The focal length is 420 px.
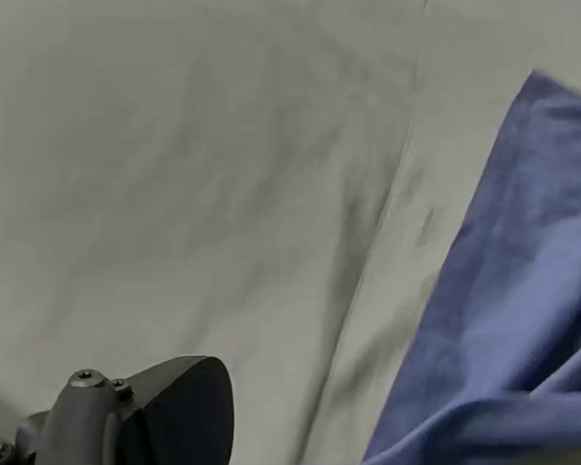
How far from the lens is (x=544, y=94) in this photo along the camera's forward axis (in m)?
0.379

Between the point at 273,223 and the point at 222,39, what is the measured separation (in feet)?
1.141

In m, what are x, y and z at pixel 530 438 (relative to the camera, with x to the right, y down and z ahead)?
(0.107, 0.107, 0.170)

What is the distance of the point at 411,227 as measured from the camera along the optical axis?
11.13 inches

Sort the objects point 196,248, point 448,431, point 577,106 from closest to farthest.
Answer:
1. point 448,431
2. point 196,248
3. point 577,106

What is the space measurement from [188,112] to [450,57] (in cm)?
33.8

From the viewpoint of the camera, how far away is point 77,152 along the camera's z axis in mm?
357

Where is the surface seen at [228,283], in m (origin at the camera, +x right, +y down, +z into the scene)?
(-0.038, 0.031, 0.259)

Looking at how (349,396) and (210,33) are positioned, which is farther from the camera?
(210,33)

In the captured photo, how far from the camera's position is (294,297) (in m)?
0.250

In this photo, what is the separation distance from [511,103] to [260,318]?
1.185 feet

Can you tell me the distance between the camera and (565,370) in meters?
0.190

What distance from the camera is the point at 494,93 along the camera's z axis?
42.0cm

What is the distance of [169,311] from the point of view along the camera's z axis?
0.809 feet

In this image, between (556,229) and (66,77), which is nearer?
(556,229)

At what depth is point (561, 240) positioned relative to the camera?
0.830 feet

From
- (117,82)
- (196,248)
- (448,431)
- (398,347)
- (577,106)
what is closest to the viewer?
(448,431)

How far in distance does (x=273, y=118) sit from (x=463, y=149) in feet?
0.578

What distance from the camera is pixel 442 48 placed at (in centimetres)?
50.9

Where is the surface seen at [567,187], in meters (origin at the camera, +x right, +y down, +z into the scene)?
(0.220, -0.031, 0.288)

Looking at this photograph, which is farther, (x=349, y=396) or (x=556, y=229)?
(x=556, y=229)

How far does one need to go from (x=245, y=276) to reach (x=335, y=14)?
49.5 cm

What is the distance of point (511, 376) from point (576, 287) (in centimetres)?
7.6
